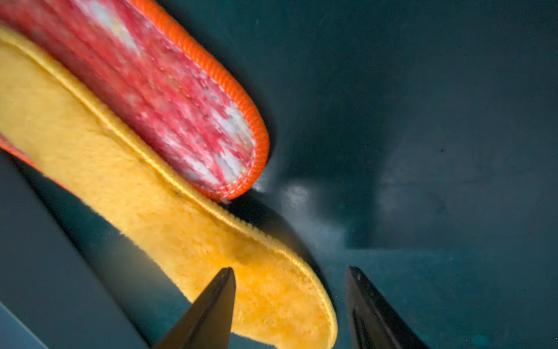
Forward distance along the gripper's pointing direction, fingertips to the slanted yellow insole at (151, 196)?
The forward distance from the fingertips along the tool axis to the slanted yellow insole at (151, 196) is 2.3 cm.

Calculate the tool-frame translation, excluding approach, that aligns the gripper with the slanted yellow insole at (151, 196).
Aligning the claw with the slanted yellow insole at (151, 196) in gripper coordinates takes 7.1 cm left and 3.0 cm up.

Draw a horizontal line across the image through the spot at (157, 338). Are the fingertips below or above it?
The fingertips appear above the spot at (157, 338) in the image.

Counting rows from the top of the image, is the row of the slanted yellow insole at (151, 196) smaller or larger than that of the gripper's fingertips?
The row number is smaller for the slanted yellow insole at (151, 196).

